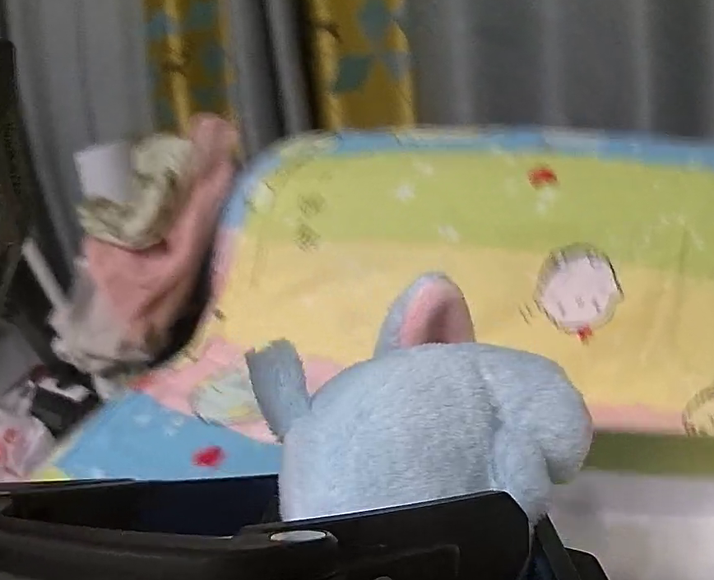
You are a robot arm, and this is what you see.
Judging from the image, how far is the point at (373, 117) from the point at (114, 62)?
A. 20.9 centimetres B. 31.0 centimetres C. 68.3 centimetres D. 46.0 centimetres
C
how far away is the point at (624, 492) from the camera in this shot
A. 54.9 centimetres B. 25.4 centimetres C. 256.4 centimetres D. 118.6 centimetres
B
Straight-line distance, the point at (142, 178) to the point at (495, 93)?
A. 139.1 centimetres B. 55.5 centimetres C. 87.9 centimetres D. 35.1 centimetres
B
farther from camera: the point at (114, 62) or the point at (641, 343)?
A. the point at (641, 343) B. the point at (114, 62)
B
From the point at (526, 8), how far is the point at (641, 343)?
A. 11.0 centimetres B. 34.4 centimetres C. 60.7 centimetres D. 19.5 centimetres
C
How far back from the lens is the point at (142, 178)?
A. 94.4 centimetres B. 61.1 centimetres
B
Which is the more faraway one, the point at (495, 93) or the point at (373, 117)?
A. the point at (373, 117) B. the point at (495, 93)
A
